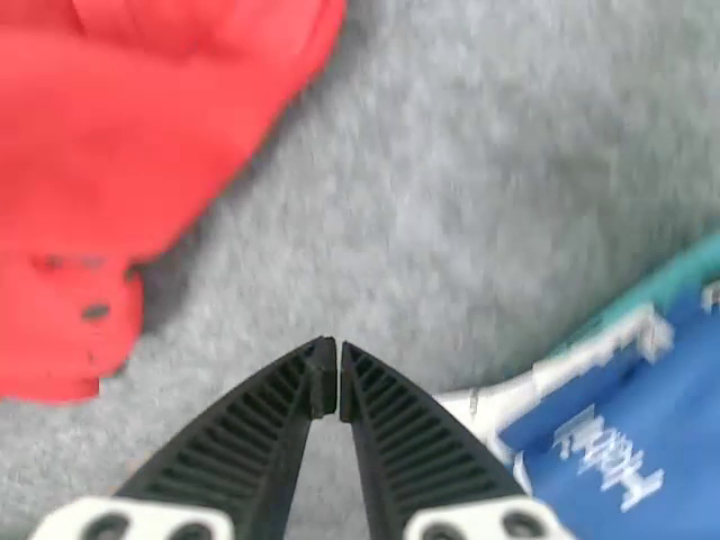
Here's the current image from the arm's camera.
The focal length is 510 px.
As far as I can tell, the blue shirt at (609, 438) is 7.4 inches from the camera.
Measured from the camera, the farther of the spot at pixel (294, 111) and the spot at pixel (513, 521) is the spot at pixel (294, 111).
Straight-line distance, the blue shirt at (609, 438) to the spot at pixel (513, 521): 5.2 inches.
The camera is separated from the spot at pixel (624, 234) by 8.9 inches.
